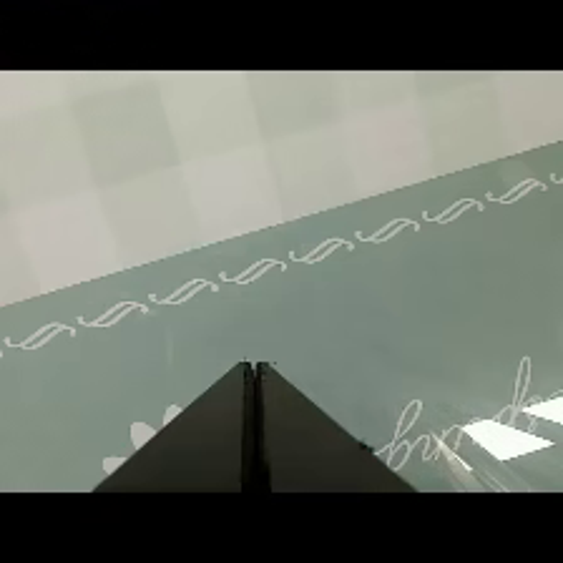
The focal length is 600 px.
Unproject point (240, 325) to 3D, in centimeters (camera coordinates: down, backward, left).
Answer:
(1.7, -30.1, 1.1)

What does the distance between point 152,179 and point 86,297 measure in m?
0.064

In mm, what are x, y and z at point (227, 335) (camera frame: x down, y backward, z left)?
(22, -301, 17)

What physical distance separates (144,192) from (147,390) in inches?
3.83

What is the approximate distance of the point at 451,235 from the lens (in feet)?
1.016

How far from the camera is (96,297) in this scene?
0.287m

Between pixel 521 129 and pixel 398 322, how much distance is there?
0.379 feet

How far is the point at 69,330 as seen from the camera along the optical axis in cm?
28.8

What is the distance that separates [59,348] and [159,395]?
0.054 meters

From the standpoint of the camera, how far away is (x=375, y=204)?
0.300 m

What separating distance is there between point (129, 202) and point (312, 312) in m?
0.105

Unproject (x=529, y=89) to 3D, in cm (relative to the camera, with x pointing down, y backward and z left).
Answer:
(-10.1, -30.1, -13.3)

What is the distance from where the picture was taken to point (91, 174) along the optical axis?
0.275 meters

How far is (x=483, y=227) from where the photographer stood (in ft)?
1.023

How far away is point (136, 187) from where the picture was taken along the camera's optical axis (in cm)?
27.9

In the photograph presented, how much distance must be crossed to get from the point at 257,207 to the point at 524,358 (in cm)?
16.9

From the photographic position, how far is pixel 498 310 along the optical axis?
0.322 metres

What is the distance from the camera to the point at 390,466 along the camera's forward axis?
13.02 inches

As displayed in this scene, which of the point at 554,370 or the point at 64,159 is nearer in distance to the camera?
the point at 64,159
